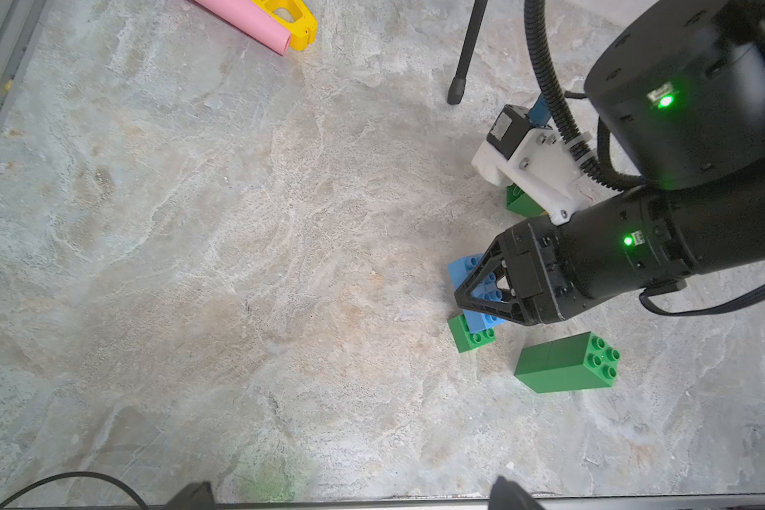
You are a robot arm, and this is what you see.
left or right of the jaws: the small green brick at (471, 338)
The side of the gripper that the small green brick at (471, 338) is on is the right.
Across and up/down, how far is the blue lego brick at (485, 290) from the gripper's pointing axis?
The in-plane displacement from the gripper axis to the blue lego brick at (485, 290) amounts to 11.6 centimetres to the right and 4.0 centimetres down.
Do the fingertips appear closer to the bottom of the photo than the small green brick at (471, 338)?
Yes.
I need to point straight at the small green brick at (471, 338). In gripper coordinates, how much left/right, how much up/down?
The sideways and vertical offset from the gripper's axis to the small green brick at (471, 338) is 10.9 centimetres to the right and 8.2 centimetres down.
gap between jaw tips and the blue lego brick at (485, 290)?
The gap from the gripper tips to the blue lego brick at (485, 290) is around 24.1 centimetres.
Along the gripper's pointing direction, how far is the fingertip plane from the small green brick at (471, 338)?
The gripper's remaining advance to be level with the small green brick at (471, 338) is 20.1 centimetres.
